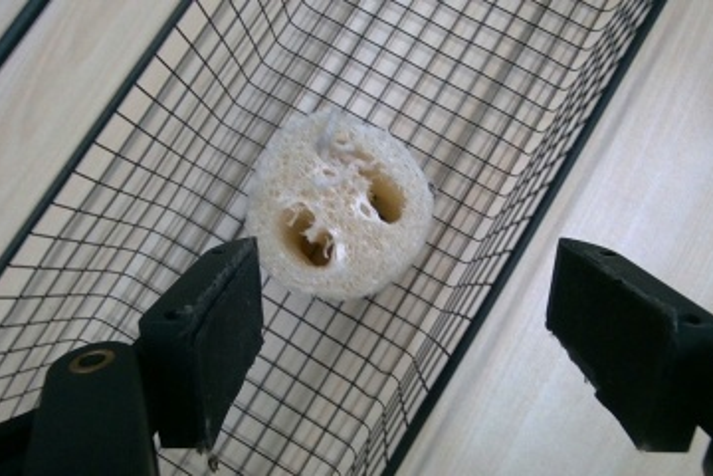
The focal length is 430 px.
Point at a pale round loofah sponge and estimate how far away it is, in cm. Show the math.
Position in the image: (341, 195)
Edges: (251, 183), (427, 231)
Apparent size = sqrt((427 - 251)**2 + (231 - 183)**2) = 182 px
True size ~ 5.9 cm
Distance from the camera = focal length * true size / apparent size = 430 * 5.9 / 182 = 13.9 cm
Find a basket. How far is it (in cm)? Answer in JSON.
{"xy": [484, 78], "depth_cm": 22.7}
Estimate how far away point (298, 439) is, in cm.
20.9
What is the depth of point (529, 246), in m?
0.22
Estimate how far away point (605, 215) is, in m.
0.22
